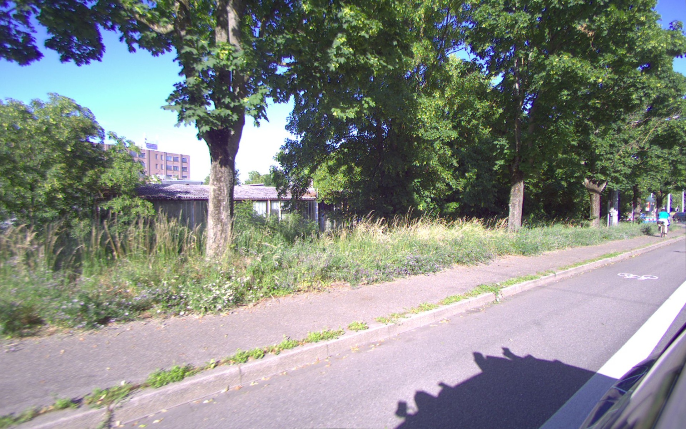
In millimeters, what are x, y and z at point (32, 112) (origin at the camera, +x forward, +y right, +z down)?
(19517, -16827, -5189)

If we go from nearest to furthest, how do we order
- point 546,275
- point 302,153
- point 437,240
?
1. point 546,275
2. point 437,240
3. point 302,153

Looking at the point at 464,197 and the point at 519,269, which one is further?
the point at 464,197

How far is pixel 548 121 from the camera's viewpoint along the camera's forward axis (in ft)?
41.3

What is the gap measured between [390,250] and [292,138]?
8337 mm

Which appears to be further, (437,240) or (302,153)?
(302,153)

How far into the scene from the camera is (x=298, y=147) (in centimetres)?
1471

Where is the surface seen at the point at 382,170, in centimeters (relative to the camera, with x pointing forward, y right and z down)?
(1589, 199, -171)

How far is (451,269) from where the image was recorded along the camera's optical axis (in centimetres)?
808

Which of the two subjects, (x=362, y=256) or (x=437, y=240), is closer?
(x=362, y=256)

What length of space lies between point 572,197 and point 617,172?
10813 mm

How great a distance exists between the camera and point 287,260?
22.3ft

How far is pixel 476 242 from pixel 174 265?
6960 mm

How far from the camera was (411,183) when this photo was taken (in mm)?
14535

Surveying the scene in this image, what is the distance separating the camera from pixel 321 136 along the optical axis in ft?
46.3

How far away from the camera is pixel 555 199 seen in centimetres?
2864

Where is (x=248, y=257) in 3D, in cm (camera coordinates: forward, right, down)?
(608, -155, 78)

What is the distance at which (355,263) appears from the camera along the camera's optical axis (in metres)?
7.47

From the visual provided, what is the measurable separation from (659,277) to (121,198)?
25.7 meters

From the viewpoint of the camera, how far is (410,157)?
13.9 meters

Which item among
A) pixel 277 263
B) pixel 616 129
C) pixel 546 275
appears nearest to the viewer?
pixel 277 263

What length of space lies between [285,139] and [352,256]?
27.5 ft

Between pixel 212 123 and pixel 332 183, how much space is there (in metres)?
27.4
